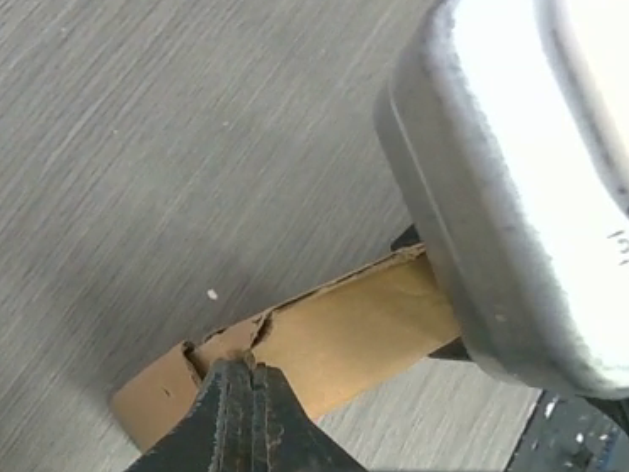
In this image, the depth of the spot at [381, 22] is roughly 373 mm.
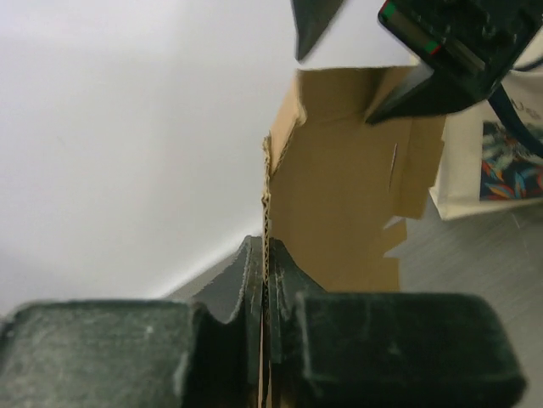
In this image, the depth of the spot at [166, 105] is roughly 611 mm.
